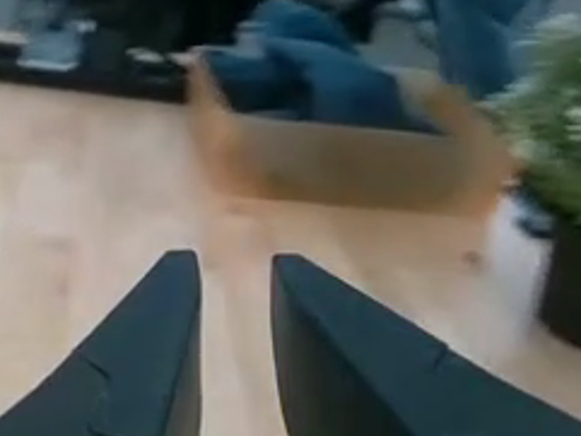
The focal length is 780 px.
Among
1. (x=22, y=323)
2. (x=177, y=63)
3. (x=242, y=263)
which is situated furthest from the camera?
(x=177, y=63)

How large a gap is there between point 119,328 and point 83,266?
0.41 meters

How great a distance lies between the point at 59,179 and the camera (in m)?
0.57

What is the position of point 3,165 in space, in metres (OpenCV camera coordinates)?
(-0.219, -0.039, 0.568)

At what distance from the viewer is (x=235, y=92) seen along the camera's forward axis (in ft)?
2.17

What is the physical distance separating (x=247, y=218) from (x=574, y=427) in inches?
20.44

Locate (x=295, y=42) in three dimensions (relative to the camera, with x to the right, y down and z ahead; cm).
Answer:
(0.2, -14.0, 62.1)

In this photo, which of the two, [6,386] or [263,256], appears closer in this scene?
[6,386]

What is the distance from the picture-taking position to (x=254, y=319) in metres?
0.47

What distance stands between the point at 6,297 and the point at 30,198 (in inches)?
4.85

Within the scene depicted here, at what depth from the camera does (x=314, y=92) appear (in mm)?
608

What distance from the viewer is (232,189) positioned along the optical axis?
60.7 centimetres

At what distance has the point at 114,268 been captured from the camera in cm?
48.2

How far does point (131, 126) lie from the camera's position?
68.6 centimetres

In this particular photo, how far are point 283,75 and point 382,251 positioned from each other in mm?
161

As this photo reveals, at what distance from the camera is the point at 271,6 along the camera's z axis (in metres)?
0.67

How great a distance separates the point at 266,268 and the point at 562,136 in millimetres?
195

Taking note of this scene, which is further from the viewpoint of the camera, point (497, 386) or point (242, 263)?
point (242, 263)

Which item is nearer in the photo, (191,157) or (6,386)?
(6,386)

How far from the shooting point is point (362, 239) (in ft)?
1.95

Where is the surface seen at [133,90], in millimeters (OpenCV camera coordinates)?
(-155, -126, 753)

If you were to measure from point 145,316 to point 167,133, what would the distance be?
622 mm

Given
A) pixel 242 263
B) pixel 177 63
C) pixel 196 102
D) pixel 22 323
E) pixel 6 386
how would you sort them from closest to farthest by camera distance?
pixel 6 386 → pixel 22 323 → pixel 242 263 → pixel 196 102 → pixel 177 63
